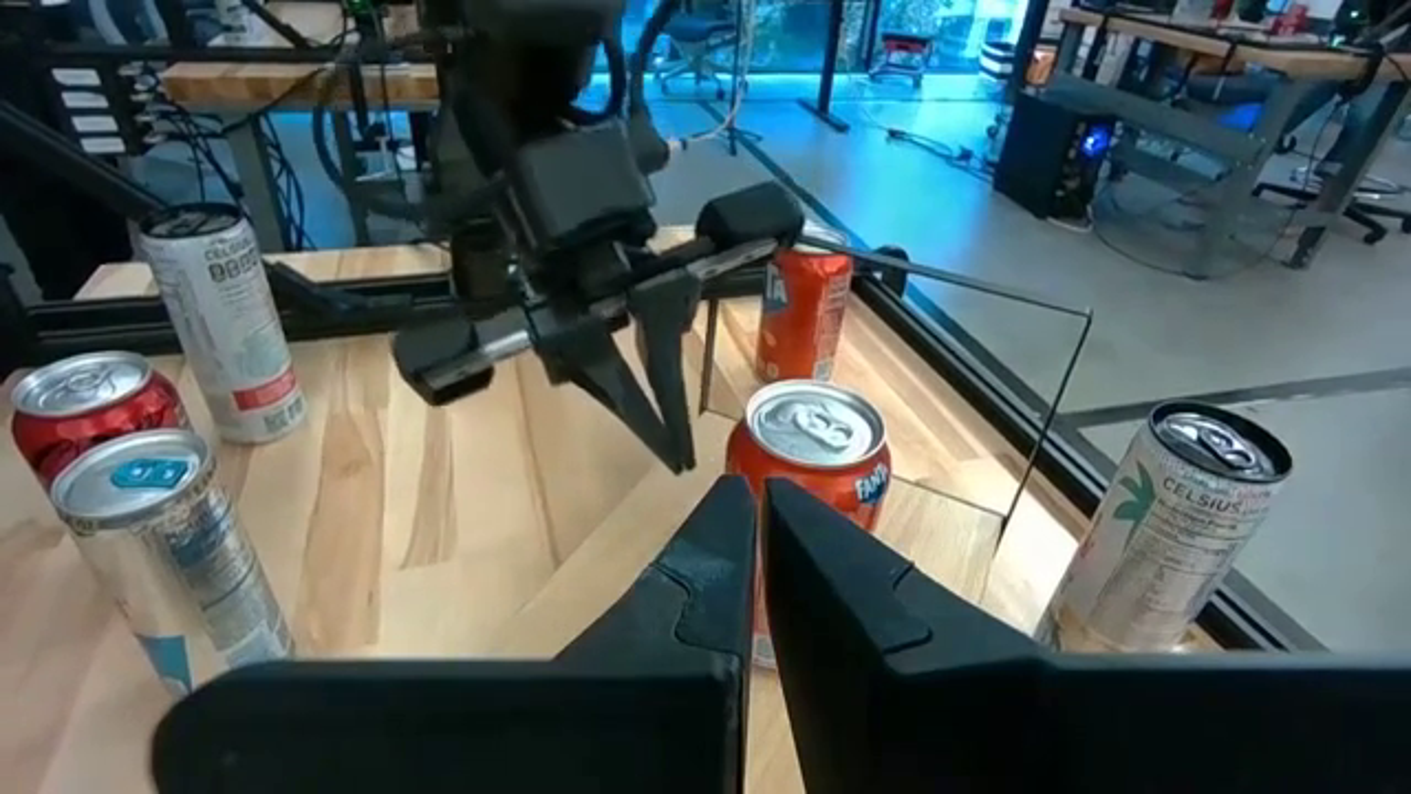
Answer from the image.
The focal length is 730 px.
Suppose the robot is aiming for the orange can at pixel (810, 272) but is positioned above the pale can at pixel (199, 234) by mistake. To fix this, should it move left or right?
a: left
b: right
b: right
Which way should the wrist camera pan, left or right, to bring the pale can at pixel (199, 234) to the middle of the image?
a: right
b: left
b: left
